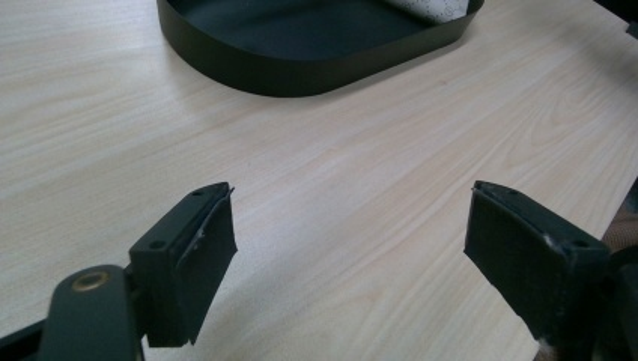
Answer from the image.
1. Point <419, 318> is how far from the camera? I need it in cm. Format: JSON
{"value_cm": 14.9}
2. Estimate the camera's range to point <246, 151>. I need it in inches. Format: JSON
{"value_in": 6.9}
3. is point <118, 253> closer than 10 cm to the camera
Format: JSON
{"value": false}
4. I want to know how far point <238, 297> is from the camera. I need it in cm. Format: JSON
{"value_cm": 13.6}
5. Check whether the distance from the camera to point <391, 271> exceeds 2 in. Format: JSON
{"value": true}
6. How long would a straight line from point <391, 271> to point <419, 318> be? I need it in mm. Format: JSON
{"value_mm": 24}
